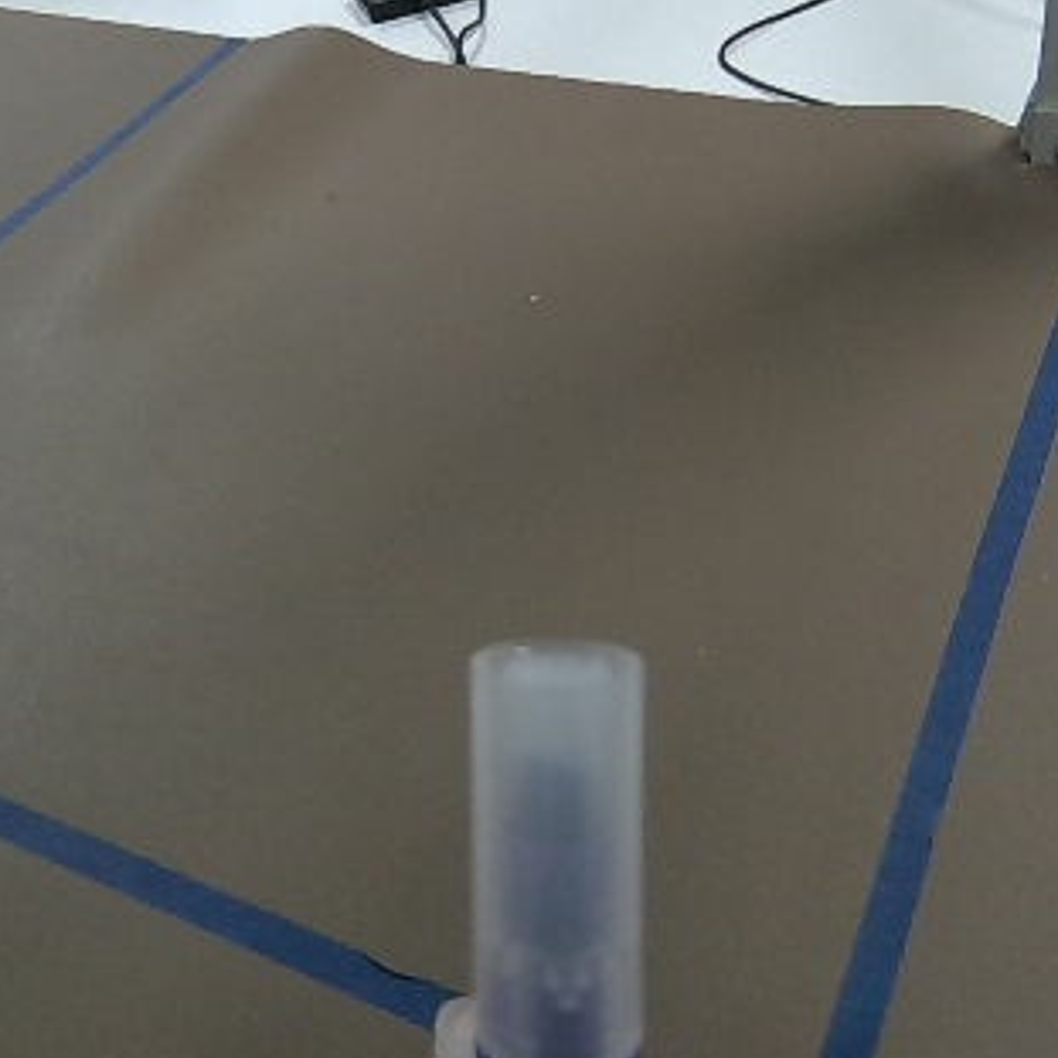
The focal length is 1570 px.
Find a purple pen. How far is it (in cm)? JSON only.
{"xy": [552, 702], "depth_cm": 15.1}
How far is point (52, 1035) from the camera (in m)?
0.346
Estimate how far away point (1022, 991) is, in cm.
32.6
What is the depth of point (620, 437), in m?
0.484
